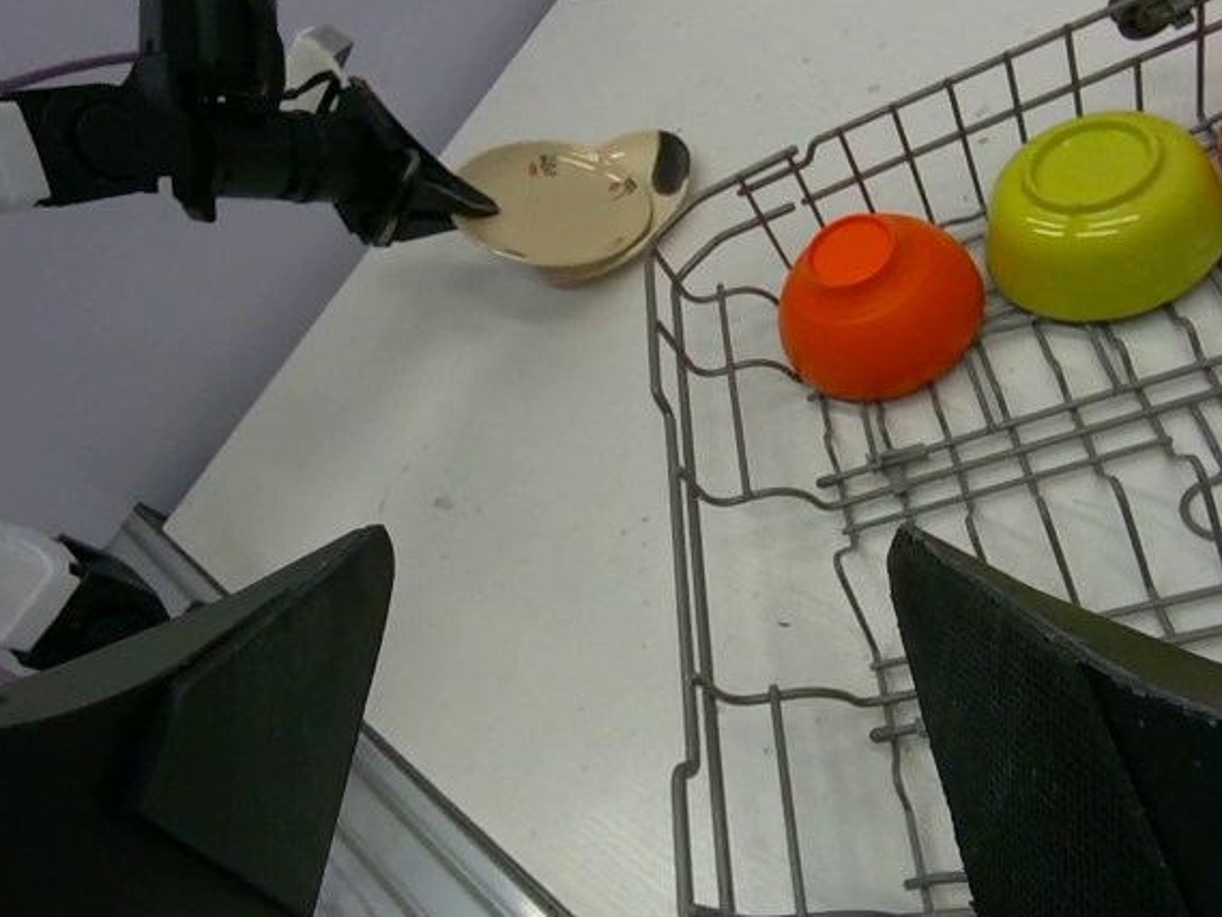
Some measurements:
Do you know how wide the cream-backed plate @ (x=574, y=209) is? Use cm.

Close to 12.2cm.

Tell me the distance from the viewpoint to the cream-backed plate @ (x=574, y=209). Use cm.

It's roughly 65.3cm from the lens.

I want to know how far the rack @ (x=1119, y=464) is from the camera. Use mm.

Estimated at 376mm.

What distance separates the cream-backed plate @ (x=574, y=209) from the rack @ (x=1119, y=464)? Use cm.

Straight line: 42.5cm.

